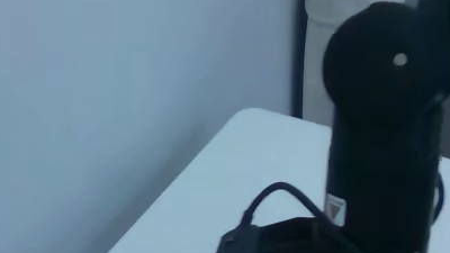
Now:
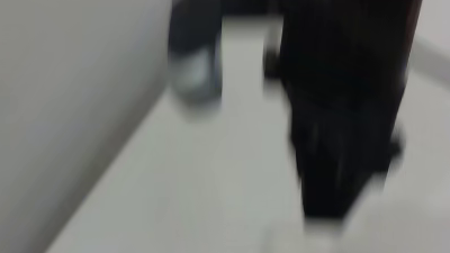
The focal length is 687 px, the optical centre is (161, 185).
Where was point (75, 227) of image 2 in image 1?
out of view
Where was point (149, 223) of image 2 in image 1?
out of view
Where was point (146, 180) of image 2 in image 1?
out of view
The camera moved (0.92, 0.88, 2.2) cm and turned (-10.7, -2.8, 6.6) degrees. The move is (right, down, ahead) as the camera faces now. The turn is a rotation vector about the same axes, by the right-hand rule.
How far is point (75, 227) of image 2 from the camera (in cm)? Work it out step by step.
Same point in image 1: out of view, so can't triangulate
Depth by eye ≈ 74.8 cm
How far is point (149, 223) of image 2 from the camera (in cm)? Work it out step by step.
Same point in image 1: out of view, so can't triangulate
Depth by eye ≈ 72.4 cm
